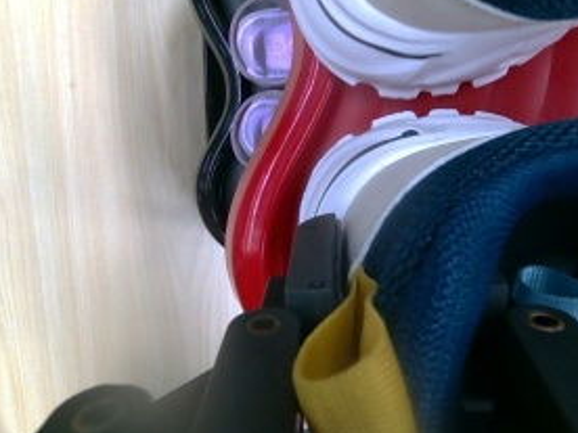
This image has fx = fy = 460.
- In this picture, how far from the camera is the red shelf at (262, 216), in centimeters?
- 17.2 cm
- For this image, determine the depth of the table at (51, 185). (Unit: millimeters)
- 445 mm
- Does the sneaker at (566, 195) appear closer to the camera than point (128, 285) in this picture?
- Yep
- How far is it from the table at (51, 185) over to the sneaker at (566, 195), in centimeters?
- 45.4 cm
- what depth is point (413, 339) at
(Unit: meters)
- 0.070 m
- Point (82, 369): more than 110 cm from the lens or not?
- Nope
